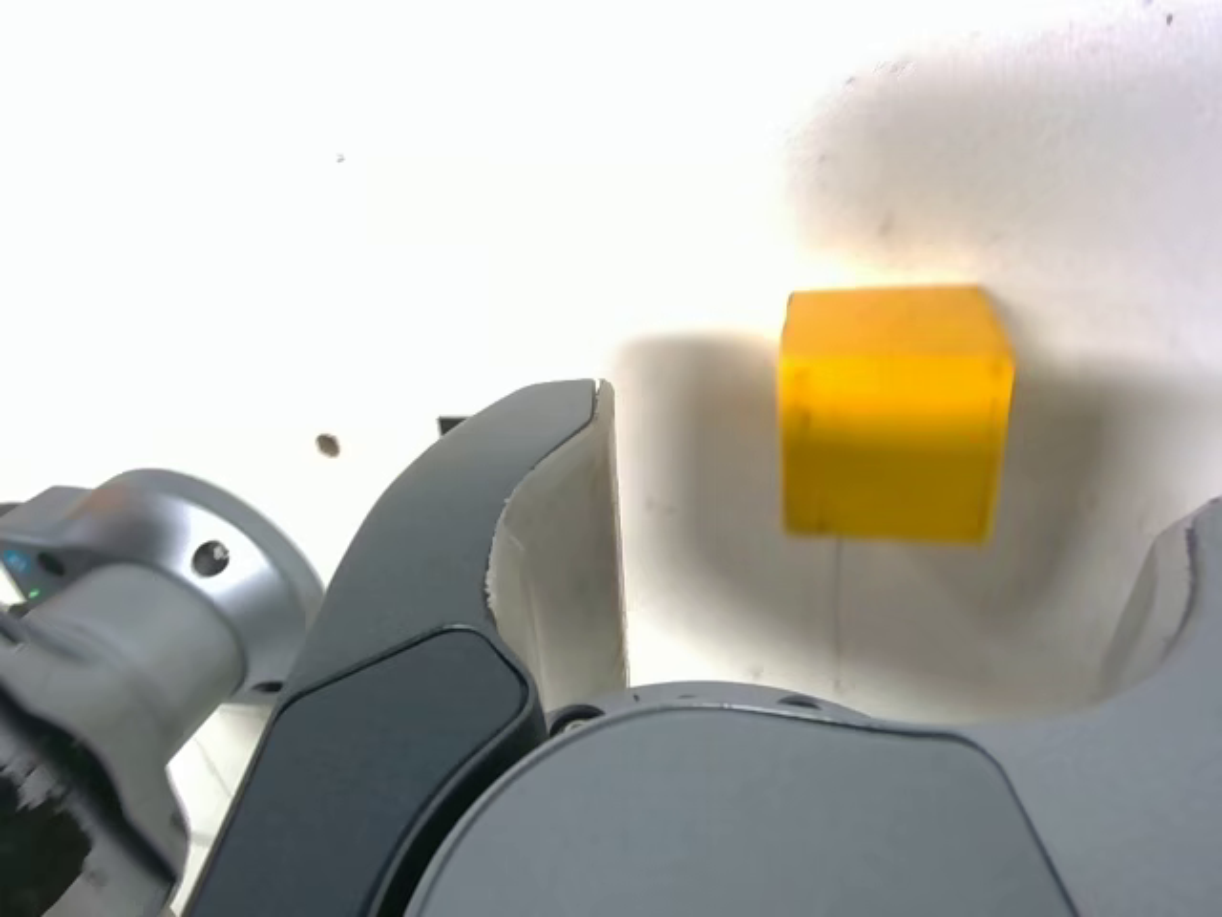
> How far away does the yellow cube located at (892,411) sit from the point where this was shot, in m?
0.139 m
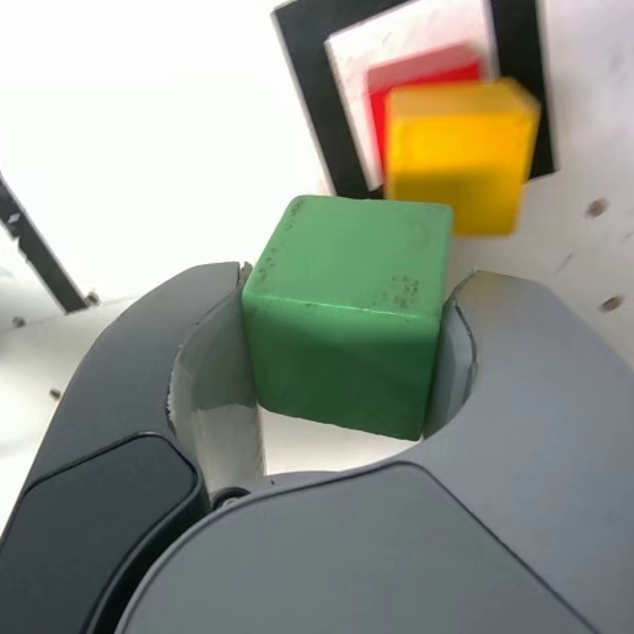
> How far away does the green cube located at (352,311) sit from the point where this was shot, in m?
0.098 m
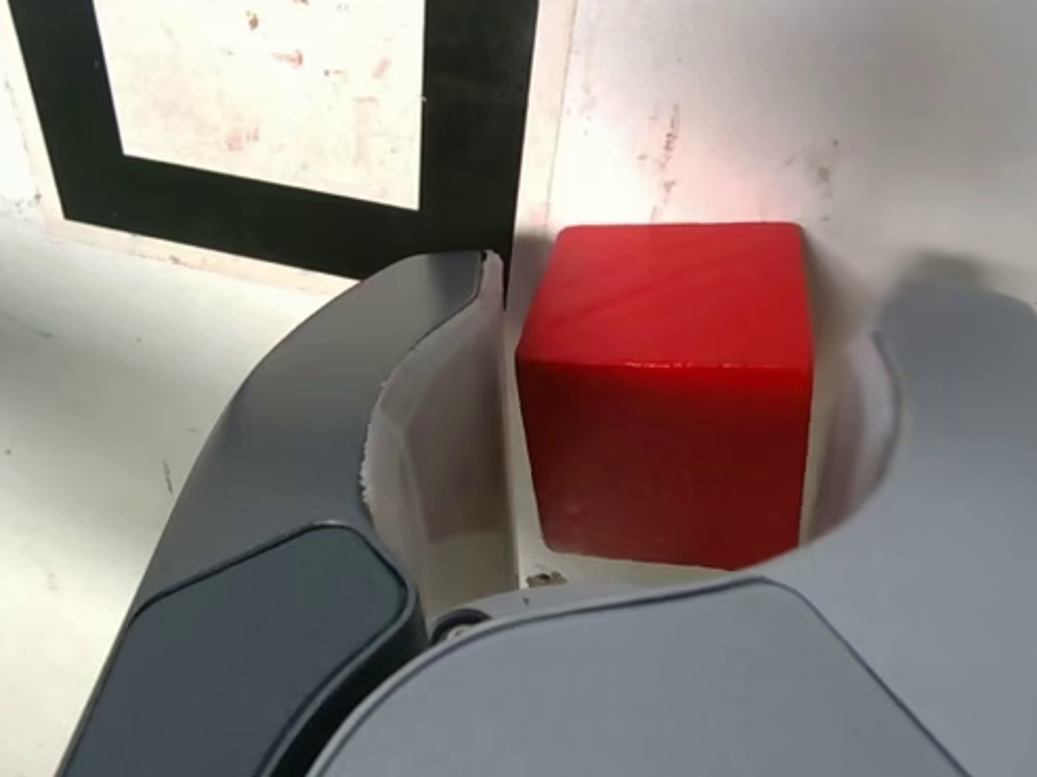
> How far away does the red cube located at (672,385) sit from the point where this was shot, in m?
0.110 m
